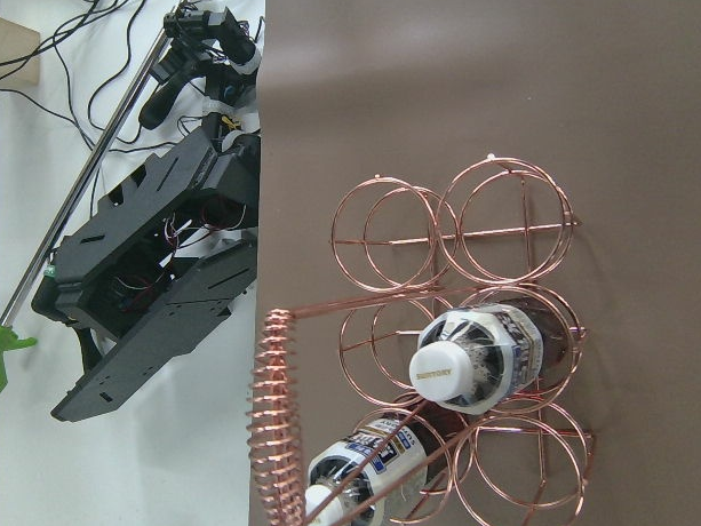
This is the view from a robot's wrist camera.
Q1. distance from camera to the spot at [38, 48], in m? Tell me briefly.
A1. The spot at [38, 48] is at a depth of 0.92 meters.

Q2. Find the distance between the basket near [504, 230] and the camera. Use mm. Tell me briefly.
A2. Measured from the camera, the basket near [504, 230] is 470 millimeters away.

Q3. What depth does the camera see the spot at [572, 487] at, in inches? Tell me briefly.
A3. Seen from the camera, the spot at [572, 487] lies at a depth of 17 inches.

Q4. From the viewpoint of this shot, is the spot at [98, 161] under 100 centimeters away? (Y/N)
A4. Y.

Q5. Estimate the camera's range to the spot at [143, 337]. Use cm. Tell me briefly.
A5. From the viewpoint of this photo, the spot at [143, 337] is 64 centimeters away.

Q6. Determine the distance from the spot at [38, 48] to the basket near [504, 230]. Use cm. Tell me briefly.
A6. The distance separating the spot at [38, 48] and the basket near [504, 230] is roughly 88 centimeters.

